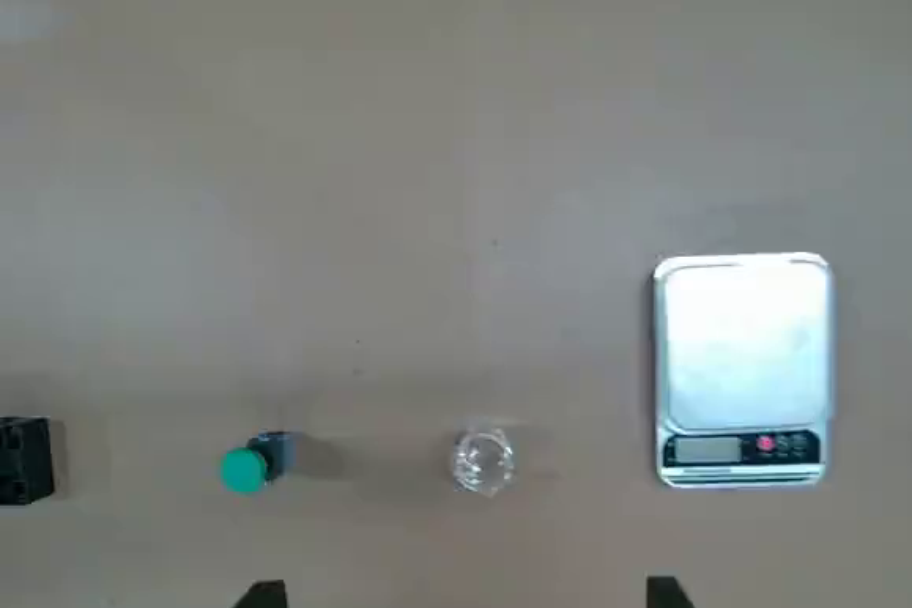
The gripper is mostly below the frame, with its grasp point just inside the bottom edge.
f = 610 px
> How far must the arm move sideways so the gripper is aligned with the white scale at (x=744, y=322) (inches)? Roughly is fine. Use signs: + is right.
8
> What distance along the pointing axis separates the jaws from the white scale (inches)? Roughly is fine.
14
